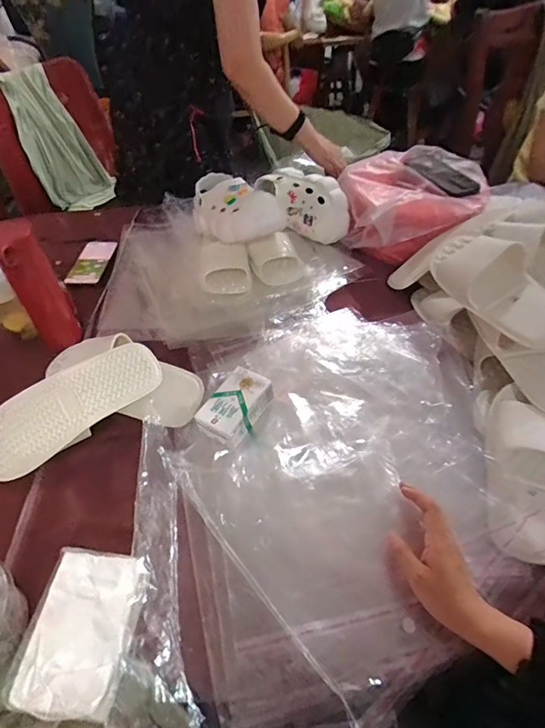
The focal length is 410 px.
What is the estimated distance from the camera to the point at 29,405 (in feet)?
1.874

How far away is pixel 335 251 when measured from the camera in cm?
83.5

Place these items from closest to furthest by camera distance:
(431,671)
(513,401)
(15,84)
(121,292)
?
(431,671) < (513,401) < (121,292) < (15,84)

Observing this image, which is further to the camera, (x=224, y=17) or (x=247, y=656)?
(x=224, y=17)

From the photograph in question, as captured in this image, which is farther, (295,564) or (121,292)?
(121,292)

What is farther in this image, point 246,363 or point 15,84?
point 15,84

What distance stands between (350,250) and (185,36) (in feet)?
1.853

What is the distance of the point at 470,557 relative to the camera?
1.573 feet

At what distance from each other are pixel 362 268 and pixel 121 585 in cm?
64.9

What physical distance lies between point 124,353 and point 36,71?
1.184 meters

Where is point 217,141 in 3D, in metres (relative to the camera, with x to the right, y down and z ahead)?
(-0.138, -0.562, 1.029)

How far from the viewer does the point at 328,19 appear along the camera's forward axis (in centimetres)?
191.9

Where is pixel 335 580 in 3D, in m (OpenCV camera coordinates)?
(0.071, 0.243, 0.458)

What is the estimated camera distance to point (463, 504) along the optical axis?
50.1 centimetres

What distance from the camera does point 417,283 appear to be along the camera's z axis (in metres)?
0.761

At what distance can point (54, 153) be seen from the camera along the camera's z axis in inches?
52.33

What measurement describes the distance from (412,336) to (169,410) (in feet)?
1.278

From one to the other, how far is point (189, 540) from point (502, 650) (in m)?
0.341

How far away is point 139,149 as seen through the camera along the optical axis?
100.8cm

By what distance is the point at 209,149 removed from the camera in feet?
3.397

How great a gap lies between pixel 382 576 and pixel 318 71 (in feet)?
8.397

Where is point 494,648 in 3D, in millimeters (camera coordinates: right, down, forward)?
(210, 269, 386)

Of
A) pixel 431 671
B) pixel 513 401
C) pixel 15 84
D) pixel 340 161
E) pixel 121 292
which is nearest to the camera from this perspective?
pixel 431 671
